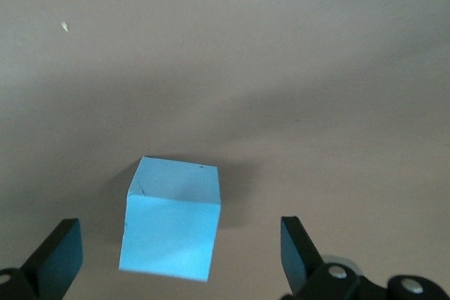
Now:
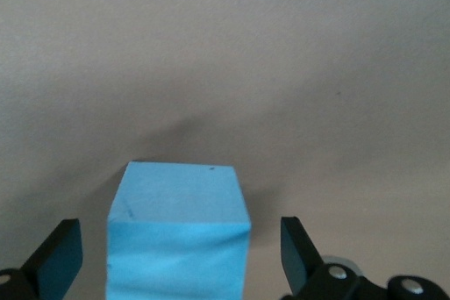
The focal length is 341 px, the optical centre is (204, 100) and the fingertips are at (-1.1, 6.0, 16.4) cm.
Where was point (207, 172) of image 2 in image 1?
[197, 169]
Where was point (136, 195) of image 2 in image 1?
[147, 179]
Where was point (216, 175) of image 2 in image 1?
[203, 172]
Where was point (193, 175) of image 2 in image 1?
[187, 170]
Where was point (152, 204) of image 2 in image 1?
[157, 187]
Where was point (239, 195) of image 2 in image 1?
[217, 186]
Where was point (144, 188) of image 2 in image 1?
[152, 175]
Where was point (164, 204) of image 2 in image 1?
[165, 188]
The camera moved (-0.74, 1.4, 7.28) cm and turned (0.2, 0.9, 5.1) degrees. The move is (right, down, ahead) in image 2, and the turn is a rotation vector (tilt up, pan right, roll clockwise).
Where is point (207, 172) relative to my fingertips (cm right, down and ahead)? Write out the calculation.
Match in image 1: (197, 169)
Lens distortion: small, but the point shifts too little to triangulate reliably
Depth ≈ 18.3 cm
Right of the camera = (x - centre x) × depth / focal length = (207 - 204) × 18.3 / 341 = 0.2 cm
Down from the camera = (y - centre y) × depth / focal length = (172 - 100) × 18.3 / 341 = 3.9 cm
From the fingertips = (right, down, depth) - fingertips = (0.2, 3.9, 18.3) - (-1.1, 6.0, 16.4) = (1.3, -2.1, 1.9) cm
Would closing now pinch that exact spot? no
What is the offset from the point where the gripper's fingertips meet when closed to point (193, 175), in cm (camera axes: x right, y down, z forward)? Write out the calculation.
Match in image 1: (187, 170)
Lens distortion: small
Without the rotation = (187, 170) rotated by (-0.2, -0.9, -5.1) degrees = (188, 173)
Shift in x = 188 - 193 = -5 px, too small to triangulate
Depth ≈ 17.8 cm
Right of the camera = (x - centre x) × depth / focal length = (193 - 204) × 17.8 / 341 = -0.6 cm
Down from the camera = (y - centre y) × depth / focal length = (175 - 100) × 17.8 / 341 = 3.9 cm
From the fingertips = (right, down, depth) - fingertips = (-0.6, 3.9, 17.8) - (-1.1, 6.0, 16.4) = (0.5, -2.1, 1.4) cm
Would closing now pinch that exact spot? no
